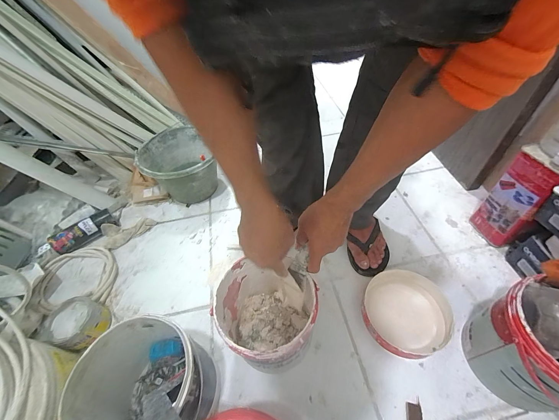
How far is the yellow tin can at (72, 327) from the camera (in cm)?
56.7
